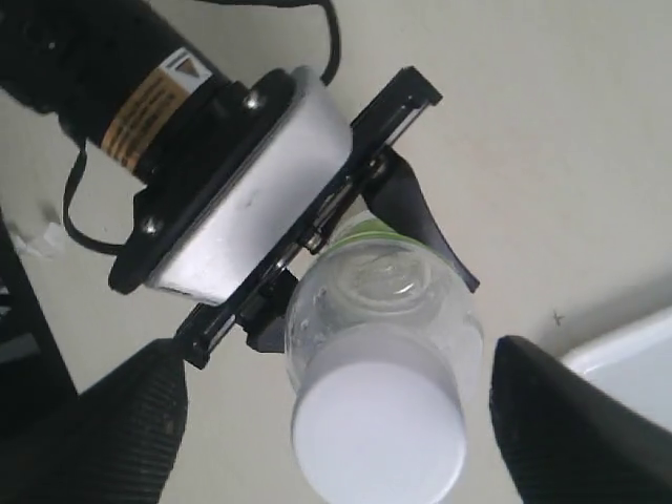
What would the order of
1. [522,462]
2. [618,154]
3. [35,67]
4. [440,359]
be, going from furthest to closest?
[618,154] → [35,67] → [440,359] → [522,462]

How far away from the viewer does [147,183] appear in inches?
8.17

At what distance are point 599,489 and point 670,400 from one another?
301 millimetres

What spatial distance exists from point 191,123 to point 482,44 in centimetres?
23.4

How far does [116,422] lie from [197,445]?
11.81 inches

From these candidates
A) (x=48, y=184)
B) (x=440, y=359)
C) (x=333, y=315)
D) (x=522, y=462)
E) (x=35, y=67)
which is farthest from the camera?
(x=48, y=184)

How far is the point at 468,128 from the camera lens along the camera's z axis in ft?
1.14

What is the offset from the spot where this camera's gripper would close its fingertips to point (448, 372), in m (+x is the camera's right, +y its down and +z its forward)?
(0.026, 0.000, 0.006)

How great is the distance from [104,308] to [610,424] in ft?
1.18

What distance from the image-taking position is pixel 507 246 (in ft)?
1.10

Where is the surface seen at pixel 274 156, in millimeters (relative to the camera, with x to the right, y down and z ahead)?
(-16, -20, 140)

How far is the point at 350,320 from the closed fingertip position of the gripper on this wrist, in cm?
3.2

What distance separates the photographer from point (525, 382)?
0.10 meters

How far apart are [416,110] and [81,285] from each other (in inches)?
11.16

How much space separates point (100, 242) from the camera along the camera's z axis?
1.185 ft

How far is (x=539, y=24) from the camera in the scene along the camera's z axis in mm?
344

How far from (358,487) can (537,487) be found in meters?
0.04

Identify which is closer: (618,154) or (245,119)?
(245,119)

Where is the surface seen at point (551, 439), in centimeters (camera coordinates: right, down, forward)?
(3.5, 3.4, 8.4)

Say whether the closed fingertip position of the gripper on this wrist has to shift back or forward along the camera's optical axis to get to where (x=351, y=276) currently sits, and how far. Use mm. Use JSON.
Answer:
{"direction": "forward", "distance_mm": 45}

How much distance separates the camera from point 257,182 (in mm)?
142

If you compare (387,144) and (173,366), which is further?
(387,144)

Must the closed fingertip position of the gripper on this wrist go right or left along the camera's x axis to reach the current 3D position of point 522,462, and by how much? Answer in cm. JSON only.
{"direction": "right", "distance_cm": 3.3}

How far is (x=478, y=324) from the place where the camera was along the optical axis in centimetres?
17.4

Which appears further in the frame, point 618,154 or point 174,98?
point 618,154

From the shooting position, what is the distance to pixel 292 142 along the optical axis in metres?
0.14

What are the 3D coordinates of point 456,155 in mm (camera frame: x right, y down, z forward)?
(81, -51, 346)
